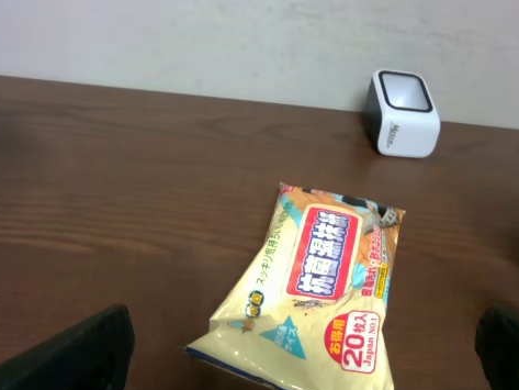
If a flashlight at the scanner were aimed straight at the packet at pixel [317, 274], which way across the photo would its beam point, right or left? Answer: Left.
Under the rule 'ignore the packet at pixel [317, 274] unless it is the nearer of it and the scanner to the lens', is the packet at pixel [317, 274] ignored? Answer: No.
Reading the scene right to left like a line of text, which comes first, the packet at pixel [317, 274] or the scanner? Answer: The scanner.
